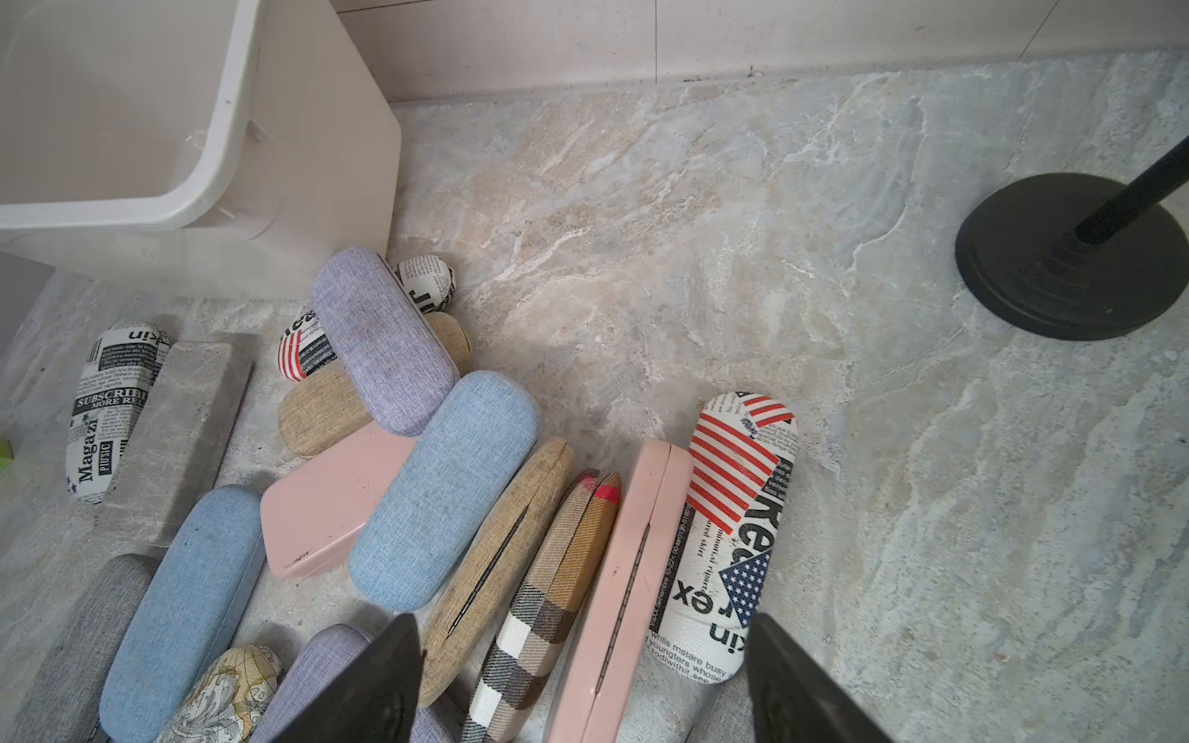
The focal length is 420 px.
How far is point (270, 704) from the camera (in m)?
0.264
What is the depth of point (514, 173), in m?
0.411
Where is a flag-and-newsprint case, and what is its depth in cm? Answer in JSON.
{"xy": [727, 535], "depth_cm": 23.5}
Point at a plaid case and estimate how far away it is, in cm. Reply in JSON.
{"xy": [546, 597], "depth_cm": 22.3}
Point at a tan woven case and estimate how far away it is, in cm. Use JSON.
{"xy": [498, 560], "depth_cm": 23.4}
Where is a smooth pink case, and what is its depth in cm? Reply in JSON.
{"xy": [633, 566], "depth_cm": 20.8}
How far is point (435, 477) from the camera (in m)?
0.250
